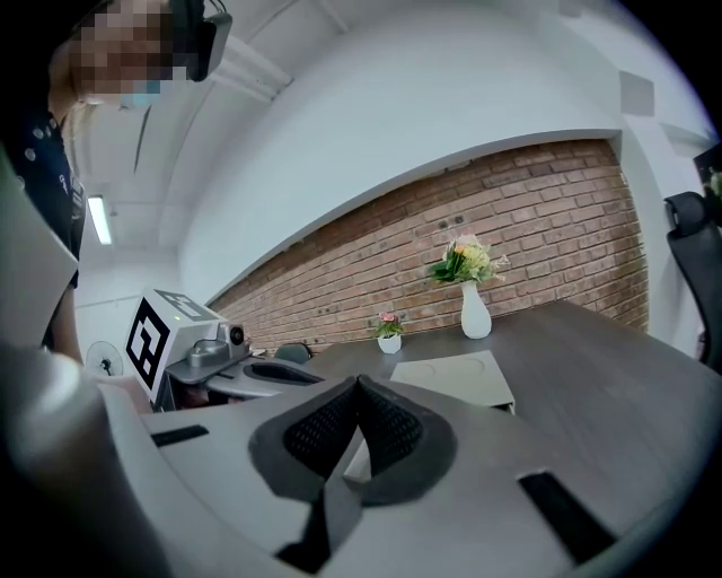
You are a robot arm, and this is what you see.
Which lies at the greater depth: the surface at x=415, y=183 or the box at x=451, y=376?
surface at x=415, y=183
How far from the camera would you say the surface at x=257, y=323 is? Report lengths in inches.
53.6
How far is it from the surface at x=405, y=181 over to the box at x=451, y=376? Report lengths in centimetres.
73.0
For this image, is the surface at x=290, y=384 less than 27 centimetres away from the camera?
yes
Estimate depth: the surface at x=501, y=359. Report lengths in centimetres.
35.2
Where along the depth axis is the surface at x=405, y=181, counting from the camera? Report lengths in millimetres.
647
